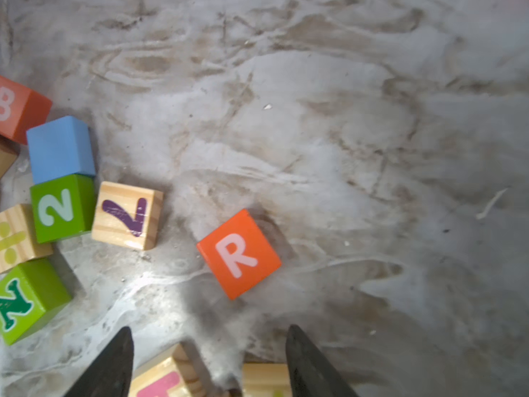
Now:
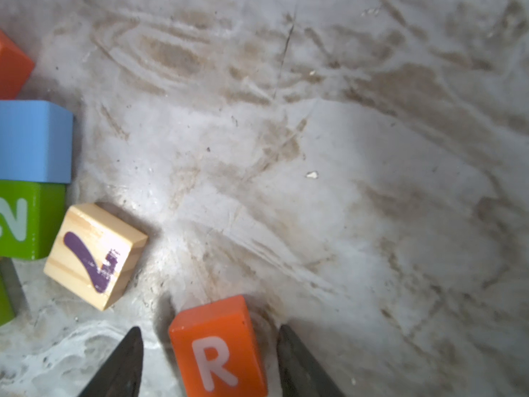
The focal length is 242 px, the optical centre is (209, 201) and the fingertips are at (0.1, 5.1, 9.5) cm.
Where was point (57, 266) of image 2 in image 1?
[101, 229]
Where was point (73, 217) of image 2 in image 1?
[105, 189]
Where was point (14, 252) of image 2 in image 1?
[66, 232]
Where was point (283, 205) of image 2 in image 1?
[254, 134]
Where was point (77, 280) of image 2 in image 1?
[118, 233]
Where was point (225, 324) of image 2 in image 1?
[237, 224]
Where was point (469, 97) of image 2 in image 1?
[351, 22]
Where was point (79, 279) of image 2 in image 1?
[120, 232]
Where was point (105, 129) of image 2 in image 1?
[113, 128]
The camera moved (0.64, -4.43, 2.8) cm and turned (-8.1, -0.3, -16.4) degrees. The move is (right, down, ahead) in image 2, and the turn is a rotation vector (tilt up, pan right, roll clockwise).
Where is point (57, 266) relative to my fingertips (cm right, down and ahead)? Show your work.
Same point in image 1: (101, 229)
Lens distortion: small
Without the rotation = (101, 229) rotated by (8.1, 0.3, 16.4) degrees = (104, 164)
Parallax in y = 164 - 266 = -102 px
Pixels from centre = 164 - 201 = -37 px
Depth = (focal length × move down - pixels from centre × move ahead) / parallax = (242 × (-4.43) - (-37) × 2.8) / (-102) = (-1072.06 - (-103.6)) / (-102) = -968.46 / (-102) = 9.5 cm
Right of the camera ≈ -6.0 cm
Down from the camera ≈ 2.4 cm
Offset = (right, down, depth) - fingertips = (-6.0, 2.4, 9.5) - (0.1, 5.1, 9.5) = (-6.1, -2.7, 0.0) cm
Between the fingers? no
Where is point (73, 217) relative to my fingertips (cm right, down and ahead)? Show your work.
Same point in image 1: (105, 189)
Lens distortion: small
Without the rotation = (105, 189) rotated by (8.1, 0.3, 16.4) degrees = (117, 125)
Parallax in y = 125 - 217 = -92 px
Pixels from centre = 125 - 201 = -76 px
Depth = (focal length × move down - pixels from centre × move ahead) / parallax = (242 × (-4.43) - (-76) × 2.8) / (-92) = (-1072.06 - (-212.8)) / (-92) = -859.26 / (-92) = 9.3 cm
Right of the camera = (x - centre x) × depth / focal length = (73 - 209) × 9.3 / 242 = -5.2 cm
Down from the camera = (y - centre y) × depth / focal length = (217 - 201) × 9.3 / 242 = 0.6 cm
Offset = (right, down, depth) - fingertips = (-5.2, 0.6, 9.3) - (0.1, 5.1, 9.5) = (-5.3, -4.5, -0.2) cm
Between the fingers? no
